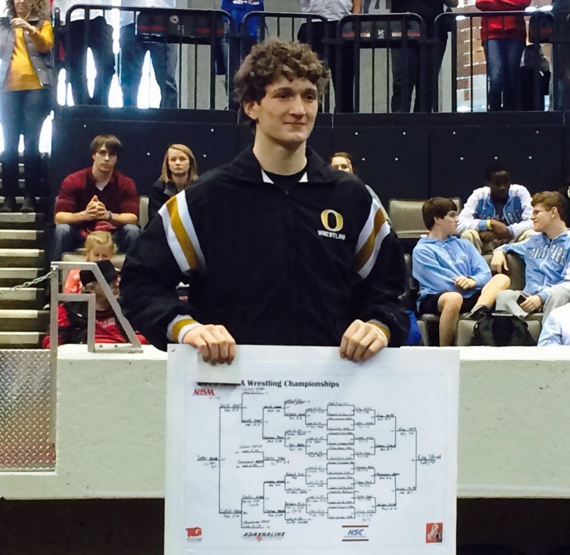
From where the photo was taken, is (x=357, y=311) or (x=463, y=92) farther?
(x=463, y=92)

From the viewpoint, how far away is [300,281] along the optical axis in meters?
2.27

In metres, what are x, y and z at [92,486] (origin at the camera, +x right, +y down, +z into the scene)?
(-0.67, 0.72, 3.58)

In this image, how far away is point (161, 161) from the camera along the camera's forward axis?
1037 centimetres

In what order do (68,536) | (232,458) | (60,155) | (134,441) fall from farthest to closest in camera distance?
(60,155) → (68,536) → (134,441) → (232,458)

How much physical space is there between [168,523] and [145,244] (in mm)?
611

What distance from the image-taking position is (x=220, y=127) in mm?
10547

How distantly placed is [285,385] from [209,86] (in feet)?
37.2

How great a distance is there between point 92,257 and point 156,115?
3.67 m

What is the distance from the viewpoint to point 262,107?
7.47 ft

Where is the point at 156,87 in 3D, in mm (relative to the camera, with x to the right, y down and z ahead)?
(-1324, -1961, 10672)

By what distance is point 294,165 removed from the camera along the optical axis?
231 cm

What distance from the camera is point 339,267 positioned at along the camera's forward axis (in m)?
2.31

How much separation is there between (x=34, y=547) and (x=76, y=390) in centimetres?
104

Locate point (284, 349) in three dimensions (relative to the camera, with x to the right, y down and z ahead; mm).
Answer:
(-2, 147, 2129)

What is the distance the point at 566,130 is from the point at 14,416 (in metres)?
7.92

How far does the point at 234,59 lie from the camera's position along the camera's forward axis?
10609 mm

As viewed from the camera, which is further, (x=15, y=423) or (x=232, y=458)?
(x=15, y=423)

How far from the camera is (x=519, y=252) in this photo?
7926mm

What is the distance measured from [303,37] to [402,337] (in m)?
8.83

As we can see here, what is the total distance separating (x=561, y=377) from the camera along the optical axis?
143 inches

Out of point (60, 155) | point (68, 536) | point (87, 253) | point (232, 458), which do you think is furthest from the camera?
point (60, 155)
